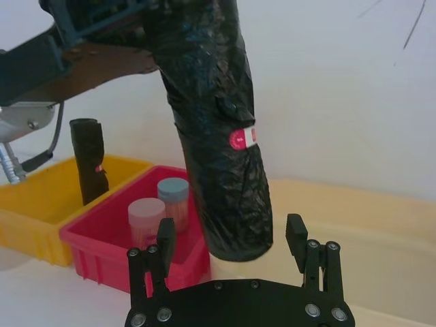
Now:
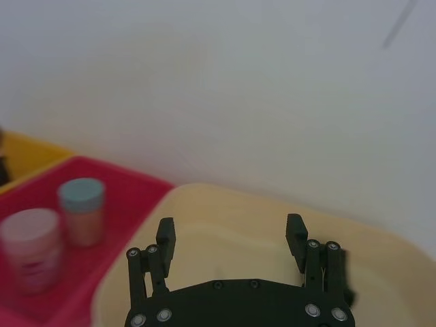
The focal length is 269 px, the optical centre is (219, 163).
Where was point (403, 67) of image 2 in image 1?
out of view
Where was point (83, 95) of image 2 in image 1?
hidden
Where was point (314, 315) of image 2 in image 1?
on the gripper
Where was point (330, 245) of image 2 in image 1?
on the gripper
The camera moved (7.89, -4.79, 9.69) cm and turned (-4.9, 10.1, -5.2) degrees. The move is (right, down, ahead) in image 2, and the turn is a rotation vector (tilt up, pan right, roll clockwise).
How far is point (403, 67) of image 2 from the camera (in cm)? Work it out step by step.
In image 1: out of view, so can't triangulate
Estimated depth ≈ 35.1 cm
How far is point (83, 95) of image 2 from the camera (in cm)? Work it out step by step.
In image 1: hidden, so can't triangulate
Estimated depth ≈ 50.8 cm
